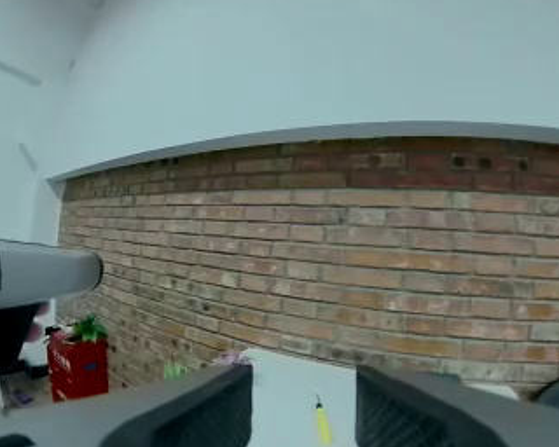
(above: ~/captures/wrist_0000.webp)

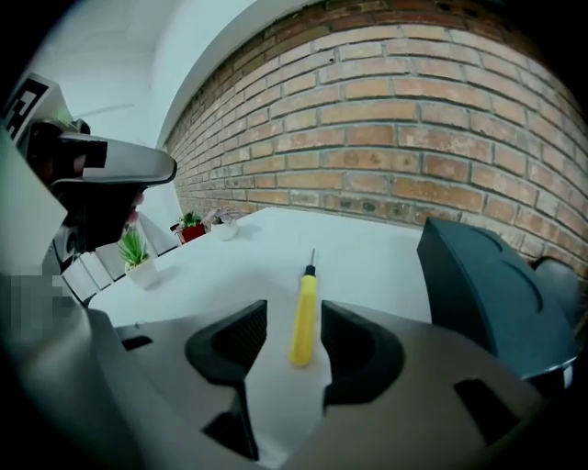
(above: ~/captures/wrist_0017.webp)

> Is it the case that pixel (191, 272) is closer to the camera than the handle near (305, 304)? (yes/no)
no
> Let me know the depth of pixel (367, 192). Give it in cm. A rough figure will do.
32
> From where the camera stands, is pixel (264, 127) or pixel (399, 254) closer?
pixel (399, 254)
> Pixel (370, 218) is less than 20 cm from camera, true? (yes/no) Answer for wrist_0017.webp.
no
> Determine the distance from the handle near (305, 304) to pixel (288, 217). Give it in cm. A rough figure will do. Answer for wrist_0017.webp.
30
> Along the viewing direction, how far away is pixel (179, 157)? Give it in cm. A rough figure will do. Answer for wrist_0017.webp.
93
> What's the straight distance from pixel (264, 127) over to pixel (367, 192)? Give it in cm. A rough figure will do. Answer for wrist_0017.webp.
38
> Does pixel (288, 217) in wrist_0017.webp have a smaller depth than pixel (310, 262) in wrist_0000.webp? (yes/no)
yes
